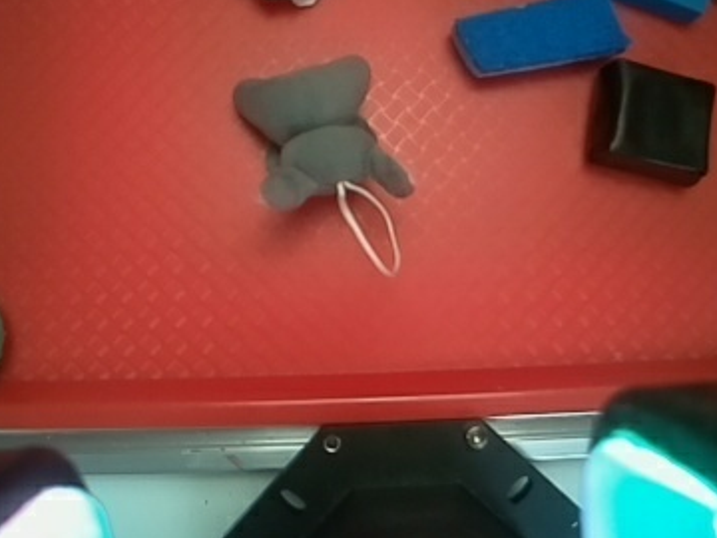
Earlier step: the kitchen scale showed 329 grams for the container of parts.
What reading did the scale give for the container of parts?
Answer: 329 grams
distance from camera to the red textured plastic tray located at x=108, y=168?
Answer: ~0.275m
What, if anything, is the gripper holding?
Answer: Nothing
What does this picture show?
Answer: A grey soft toy with a string loop lies on a red textured surface, with blue and black blocks near the upper right and parts of a gripper at the bottom.
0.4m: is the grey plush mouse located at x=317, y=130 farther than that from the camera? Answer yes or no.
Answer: no
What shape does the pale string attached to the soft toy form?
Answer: A narrow loop
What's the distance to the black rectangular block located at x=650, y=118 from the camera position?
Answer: ~0.262m
